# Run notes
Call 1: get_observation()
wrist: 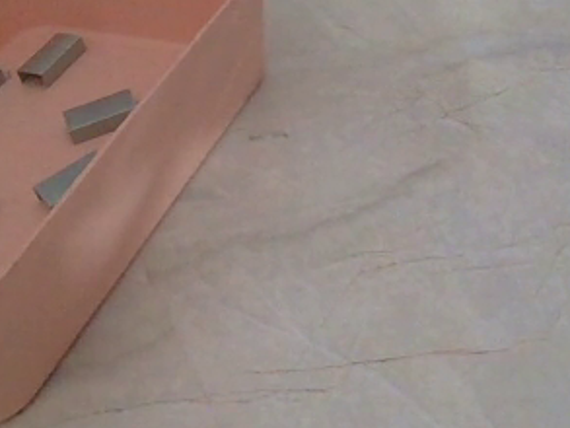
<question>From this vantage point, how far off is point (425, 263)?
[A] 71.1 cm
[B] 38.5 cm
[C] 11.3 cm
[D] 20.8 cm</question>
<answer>[D] 20.8 cm</answer>
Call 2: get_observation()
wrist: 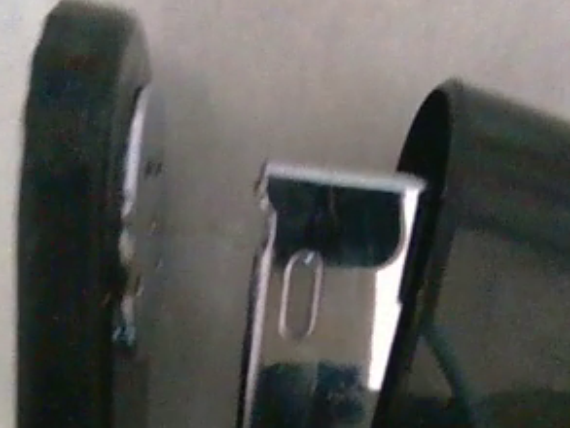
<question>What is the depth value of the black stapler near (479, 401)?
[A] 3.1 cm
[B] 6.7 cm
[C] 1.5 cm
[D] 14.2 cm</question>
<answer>[B] 6.7 cm</answer>
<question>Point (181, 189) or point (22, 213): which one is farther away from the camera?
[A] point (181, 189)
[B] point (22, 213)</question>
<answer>[A] point (181, 189)</answer>
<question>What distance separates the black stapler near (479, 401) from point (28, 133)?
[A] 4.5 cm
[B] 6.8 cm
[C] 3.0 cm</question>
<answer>[A] 4.5 cm</answer>
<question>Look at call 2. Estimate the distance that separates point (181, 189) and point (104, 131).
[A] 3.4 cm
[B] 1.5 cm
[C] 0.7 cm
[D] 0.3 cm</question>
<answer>[A] 3.4 cm</answer>
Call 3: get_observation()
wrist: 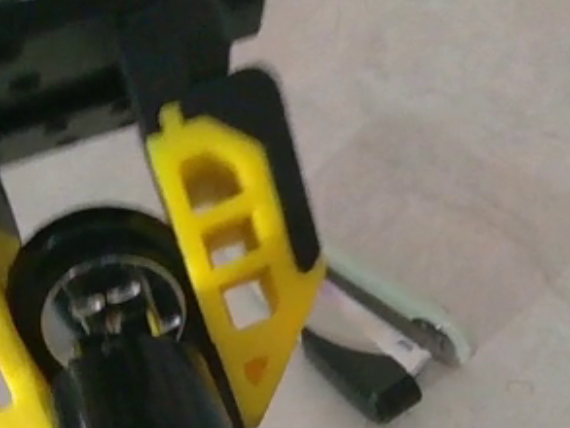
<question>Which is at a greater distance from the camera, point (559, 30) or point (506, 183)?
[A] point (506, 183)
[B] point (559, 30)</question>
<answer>[B] point (559, 30)</answer>
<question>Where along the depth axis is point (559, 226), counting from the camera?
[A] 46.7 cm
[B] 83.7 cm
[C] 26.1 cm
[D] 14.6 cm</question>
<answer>[A] 46.7 cm</answer>
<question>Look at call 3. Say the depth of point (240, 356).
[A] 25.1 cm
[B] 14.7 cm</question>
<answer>[B] 14.7 cm</answer>
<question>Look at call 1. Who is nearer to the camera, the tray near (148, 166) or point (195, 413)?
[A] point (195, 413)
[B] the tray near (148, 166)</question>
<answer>[A] point (195, 413)</answer>
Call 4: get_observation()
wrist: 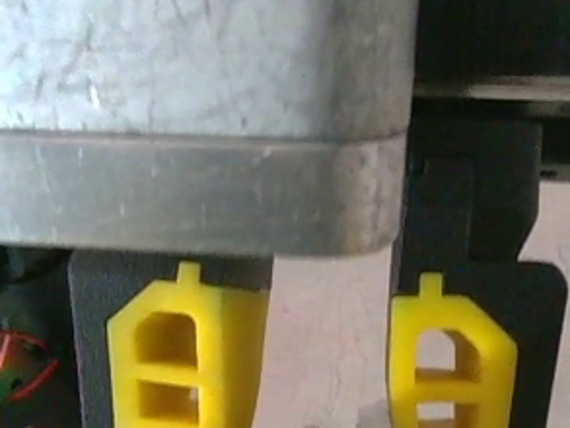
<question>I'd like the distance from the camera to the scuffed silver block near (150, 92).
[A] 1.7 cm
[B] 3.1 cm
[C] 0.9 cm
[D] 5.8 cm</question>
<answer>[D] 5.8 cm</answer>
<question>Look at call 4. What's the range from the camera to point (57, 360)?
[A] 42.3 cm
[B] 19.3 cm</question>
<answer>[A] 42.3 cm</answer>
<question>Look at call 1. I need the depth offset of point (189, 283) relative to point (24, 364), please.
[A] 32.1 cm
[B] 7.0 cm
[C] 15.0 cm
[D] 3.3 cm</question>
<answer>[D] 3.3 cm</answer>
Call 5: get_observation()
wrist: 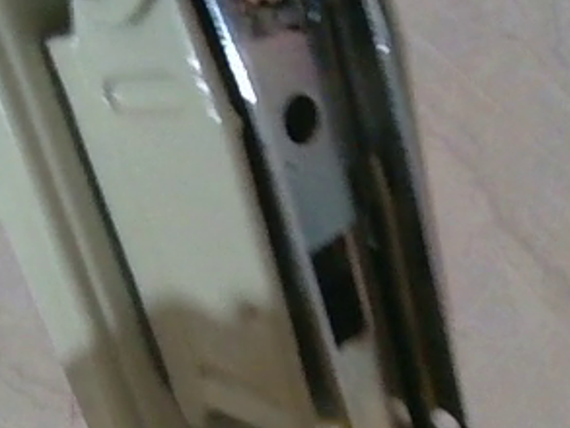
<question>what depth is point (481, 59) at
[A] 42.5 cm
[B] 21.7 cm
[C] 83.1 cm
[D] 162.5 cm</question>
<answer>[A] 42.5 cm</answer>
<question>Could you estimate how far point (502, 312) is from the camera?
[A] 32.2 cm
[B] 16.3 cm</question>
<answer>[A] 32.2 cm</answer>
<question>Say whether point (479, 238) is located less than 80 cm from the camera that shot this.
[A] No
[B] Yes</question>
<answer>[B] Yes</answer>
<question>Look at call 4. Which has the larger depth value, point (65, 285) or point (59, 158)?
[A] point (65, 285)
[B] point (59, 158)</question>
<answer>[A] point (65, 285)</answer>
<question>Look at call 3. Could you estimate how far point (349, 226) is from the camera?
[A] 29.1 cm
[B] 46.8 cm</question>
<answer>[B] 46.8 cm</answer>
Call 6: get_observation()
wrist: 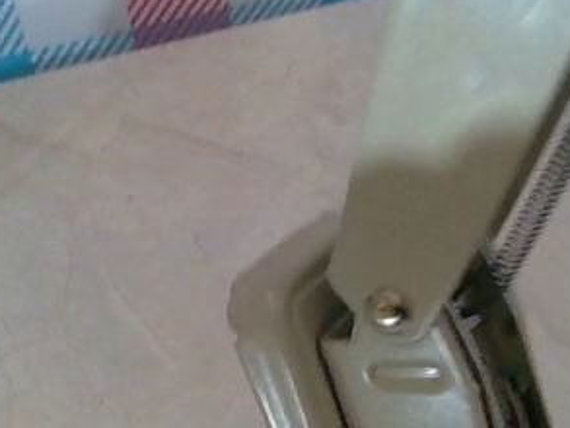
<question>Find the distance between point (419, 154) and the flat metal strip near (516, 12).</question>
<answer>1.8 cm</answer>
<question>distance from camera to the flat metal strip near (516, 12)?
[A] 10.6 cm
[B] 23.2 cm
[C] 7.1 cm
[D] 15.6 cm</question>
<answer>[C] 7.1 cm</answer>
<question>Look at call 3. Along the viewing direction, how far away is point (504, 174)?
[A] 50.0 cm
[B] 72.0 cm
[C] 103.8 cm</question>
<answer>[A] 50.0 cm</answer>
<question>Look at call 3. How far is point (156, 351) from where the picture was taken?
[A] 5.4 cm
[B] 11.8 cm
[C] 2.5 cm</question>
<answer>[B] 11.8 cm</answer>
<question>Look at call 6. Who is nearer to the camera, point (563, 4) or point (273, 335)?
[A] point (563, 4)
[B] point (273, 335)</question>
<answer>[A] point (563, 4)</answer>
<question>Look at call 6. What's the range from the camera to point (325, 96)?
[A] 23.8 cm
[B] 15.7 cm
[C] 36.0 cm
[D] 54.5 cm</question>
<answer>[D] 54.5 cm</answer>
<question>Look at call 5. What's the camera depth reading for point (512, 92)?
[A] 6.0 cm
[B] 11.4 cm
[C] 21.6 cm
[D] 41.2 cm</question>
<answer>[D] 41.2 cm</answer>
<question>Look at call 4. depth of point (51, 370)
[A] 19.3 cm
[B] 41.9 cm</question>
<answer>[B] 41.9 cm</answer>
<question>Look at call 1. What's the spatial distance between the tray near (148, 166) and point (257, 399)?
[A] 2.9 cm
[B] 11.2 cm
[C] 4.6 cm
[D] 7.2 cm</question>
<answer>[D] 7.2 cm</answer>
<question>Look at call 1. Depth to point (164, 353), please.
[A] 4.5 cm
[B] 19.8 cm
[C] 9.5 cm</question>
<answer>[B] 19.8 cm</answer>
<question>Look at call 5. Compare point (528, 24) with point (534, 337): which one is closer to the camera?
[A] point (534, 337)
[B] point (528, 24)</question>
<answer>[A] point (534, 337)</answer>
